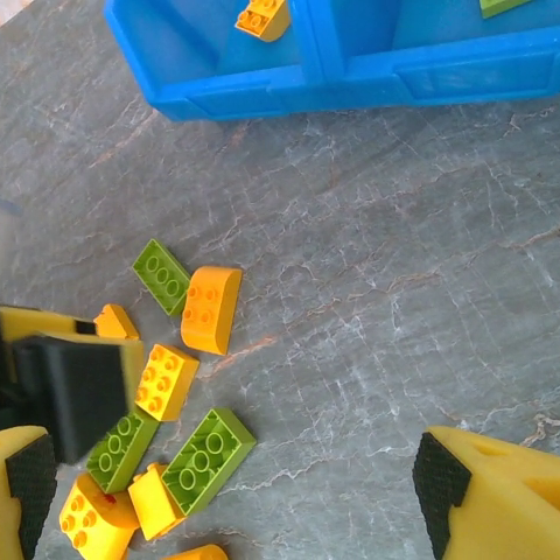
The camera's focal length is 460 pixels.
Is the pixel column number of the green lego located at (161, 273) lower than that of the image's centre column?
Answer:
yes
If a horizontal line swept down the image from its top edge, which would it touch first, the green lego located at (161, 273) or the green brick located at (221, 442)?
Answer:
the green lego
